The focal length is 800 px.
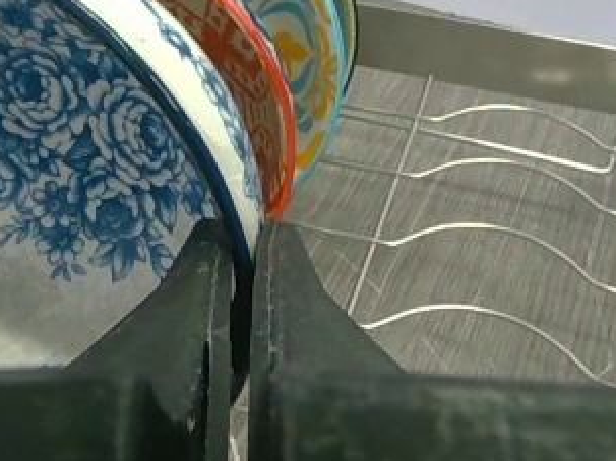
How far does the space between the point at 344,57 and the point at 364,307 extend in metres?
0.099

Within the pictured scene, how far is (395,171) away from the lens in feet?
1.206

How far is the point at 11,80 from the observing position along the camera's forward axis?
0.519ft

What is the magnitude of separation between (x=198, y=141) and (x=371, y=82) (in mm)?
323

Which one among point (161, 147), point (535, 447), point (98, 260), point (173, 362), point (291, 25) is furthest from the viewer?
point (291, 25)

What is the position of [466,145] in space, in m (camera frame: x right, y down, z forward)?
(0.077, -0.042, 0.392)

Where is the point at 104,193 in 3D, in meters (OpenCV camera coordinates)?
(-0.043, -0.008, 0.168)

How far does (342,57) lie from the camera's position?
0.869 feet

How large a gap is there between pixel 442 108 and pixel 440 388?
0.391 metres

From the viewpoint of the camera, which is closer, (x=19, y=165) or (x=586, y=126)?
(x=19, y=165)

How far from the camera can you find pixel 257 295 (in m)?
0.108

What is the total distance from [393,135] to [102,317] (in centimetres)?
24.4

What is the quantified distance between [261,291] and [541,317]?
0.227m

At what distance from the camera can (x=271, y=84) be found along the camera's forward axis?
0.222 metres

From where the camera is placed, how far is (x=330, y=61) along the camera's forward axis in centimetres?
26.2

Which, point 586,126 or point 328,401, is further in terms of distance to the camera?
point 586,126

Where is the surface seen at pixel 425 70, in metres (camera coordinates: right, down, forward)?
(0.053, -0.073, 0.360)

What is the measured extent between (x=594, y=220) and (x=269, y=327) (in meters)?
0.291

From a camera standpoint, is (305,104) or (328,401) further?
(305,104)

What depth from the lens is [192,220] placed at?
0.158 metres

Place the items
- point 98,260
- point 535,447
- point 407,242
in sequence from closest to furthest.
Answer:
point 535,447, point 98,260, point 407,242

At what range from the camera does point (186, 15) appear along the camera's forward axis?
0.211 metres

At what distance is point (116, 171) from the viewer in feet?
0.537
